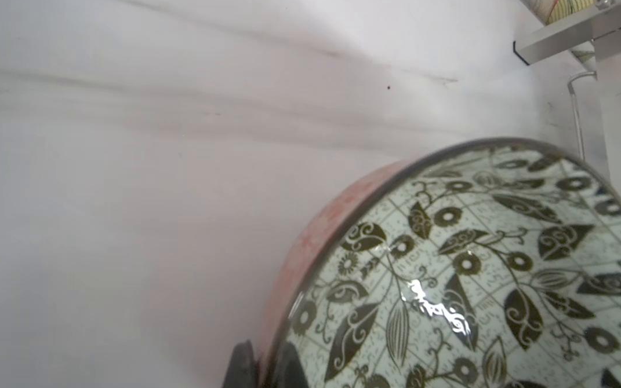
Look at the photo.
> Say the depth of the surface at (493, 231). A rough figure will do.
15 cm or so.
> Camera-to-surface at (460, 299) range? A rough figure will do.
I'd say 16 cm.
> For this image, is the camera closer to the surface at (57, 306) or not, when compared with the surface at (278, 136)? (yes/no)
Yes
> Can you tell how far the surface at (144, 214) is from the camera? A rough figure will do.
Roughly 12 cm from the viewpoint.
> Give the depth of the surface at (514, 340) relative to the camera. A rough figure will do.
Close to 15 cm.
